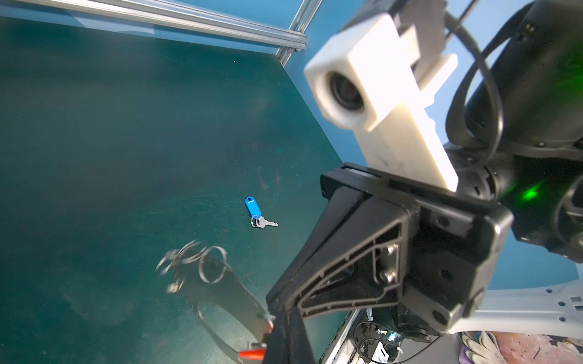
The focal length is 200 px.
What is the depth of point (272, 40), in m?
0.57
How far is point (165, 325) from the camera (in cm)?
27.7
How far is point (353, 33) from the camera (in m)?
0.07
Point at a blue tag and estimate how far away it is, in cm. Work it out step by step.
Location: (250, 201)
Edge pixels: (247, 196), (258, 217)
Size in the image = sqrt((258 - 247)**2 + (217 - 196)**2) = 24 px
Real size ~ 4.8 cm
Distance = focal length * real size / size in the image = 200 * 4.8 / 24 = 40.0 cm
